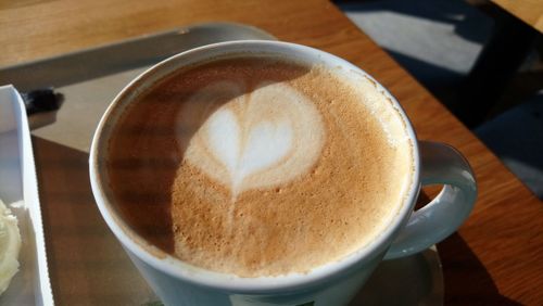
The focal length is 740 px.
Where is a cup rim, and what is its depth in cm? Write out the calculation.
Location: (226, 278)
Opposite edges: (92, 177), (412, 203)
Size in pixels = sqrt((412 - 92)**2 + (203 - 177)**2) = 321 px
True size ~ 8.6 cm
Depth = focal length * true size / size in pixels = 740 * 8.6 / 321 = 19.8 cm
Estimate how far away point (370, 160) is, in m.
0.229
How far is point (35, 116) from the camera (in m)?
0.295
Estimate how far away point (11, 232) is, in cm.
24.7
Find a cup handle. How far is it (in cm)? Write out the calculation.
Location: (442, 204)
Opposite edges: (414, 253), (458, 152)
Size in pixels = sqrt((458 - 414)**2 + (253 - 152)**2) = 110 px
True size ~ 3.5 cm
Depth = focal length * true size / size in pixels = 740 * 3.5 / 110 = 23.5 cm
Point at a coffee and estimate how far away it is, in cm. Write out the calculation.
Location: (259, 165)
Opposite edges: (106, 165), (413, 163)
Size in pixels = sqrt((413 - 106)**2 + (165 - 163)**2) = 307 px
True size ~ 9.4 cm
Depth = focal length * true size / size in pixels = 740 * 9.4 / 307 = 22.7 cm
